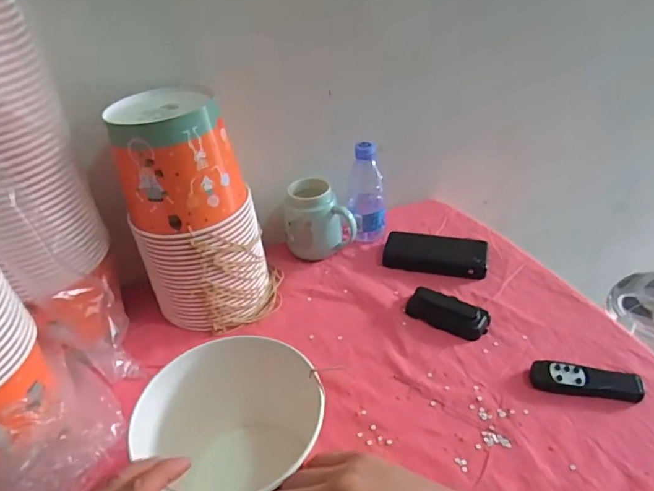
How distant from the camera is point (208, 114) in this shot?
0.563m

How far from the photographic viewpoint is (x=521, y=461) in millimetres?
474

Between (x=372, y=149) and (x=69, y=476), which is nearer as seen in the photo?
(x=69, y=476)

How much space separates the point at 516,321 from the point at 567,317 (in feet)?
0.221

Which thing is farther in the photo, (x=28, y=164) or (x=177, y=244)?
(x=177, y=244)

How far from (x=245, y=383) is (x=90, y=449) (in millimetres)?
182

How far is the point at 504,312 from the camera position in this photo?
64.5 cm

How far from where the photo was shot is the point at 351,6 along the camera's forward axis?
898 millimetres

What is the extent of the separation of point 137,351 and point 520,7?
5.256 ft

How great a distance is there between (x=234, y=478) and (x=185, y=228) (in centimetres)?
28.9

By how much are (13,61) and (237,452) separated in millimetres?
433

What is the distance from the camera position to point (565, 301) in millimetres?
656

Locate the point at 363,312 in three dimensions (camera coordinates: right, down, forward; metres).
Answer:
(0.051, 0.097, 0.665)

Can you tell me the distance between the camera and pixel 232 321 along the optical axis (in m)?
0.653

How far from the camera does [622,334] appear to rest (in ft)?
1.968

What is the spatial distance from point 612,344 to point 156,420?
0.544 meters

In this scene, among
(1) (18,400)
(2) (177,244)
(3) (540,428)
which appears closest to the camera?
(1) (18,400)

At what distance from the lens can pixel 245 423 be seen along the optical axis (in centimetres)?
48.2

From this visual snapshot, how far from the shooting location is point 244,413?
48.2 centimetres

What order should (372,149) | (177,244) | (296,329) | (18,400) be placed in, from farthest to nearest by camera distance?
1. (372,149)
2. (296,329)
3. (177,244)
4. (18,400)

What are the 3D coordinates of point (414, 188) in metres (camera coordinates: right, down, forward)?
(0.173, -0.111, 0.945)

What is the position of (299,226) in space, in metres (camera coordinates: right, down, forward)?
(-0.044, -0.028, 0.735)

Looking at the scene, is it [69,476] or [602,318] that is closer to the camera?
[69,476]
